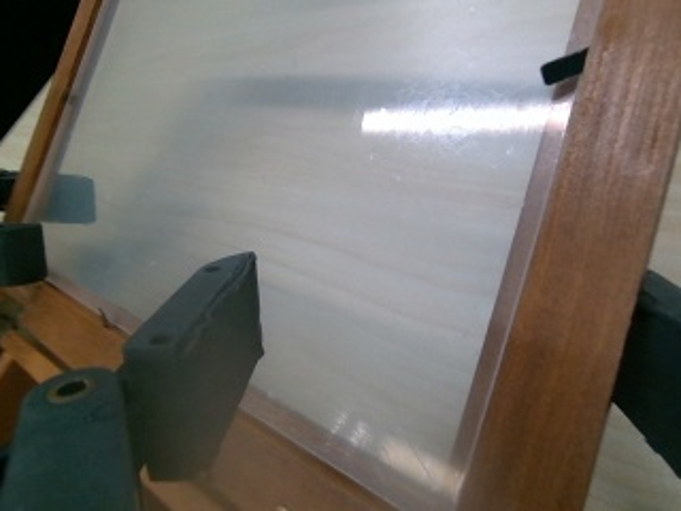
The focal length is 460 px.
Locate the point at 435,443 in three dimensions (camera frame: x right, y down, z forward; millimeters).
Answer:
(27, 54, 130)

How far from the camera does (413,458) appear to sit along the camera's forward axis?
5.16 inches

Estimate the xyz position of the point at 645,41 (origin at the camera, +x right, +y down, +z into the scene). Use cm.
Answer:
(5.1, -3.6, 7.3)

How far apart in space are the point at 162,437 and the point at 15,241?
0.145m

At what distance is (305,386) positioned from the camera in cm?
17.2

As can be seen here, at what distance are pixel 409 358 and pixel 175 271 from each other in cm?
13.4

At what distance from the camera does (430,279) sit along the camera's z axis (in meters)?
0.167

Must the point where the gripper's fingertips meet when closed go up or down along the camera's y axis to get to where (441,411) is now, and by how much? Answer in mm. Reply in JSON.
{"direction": "down", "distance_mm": 39}

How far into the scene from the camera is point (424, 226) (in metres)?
0.178

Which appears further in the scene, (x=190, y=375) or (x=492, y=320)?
(x=492, y=320)

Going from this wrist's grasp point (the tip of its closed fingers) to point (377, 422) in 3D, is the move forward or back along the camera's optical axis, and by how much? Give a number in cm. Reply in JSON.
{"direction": "forward", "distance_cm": 3.7}

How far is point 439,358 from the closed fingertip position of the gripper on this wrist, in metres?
0.050

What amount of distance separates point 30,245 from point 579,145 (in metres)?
0.191

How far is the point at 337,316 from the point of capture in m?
0.180

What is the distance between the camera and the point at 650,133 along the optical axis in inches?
2.76

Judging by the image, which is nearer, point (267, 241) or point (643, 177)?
point (643, 177)

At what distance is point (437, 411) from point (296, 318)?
0.236ft

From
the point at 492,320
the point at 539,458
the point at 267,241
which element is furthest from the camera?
the point at 267,241

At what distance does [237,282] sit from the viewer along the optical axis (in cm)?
8.8

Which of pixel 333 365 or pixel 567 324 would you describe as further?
pixel 333 365

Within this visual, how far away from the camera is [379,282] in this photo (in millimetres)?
177

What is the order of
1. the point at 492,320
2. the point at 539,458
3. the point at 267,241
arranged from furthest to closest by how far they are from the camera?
the point at 267,241 → the point at 492,320 → the point at 539,458

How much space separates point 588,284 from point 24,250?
7.55 inches

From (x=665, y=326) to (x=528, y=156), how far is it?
11.6cm

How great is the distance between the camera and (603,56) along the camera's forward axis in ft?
0.250

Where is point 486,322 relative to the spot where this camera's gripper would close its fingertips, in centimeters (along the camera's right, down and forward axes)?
(2.9, 1.3, 3.5)

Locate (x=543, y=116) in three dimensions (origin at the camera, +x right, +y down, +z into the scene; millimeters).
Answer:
(80, -55, 175)
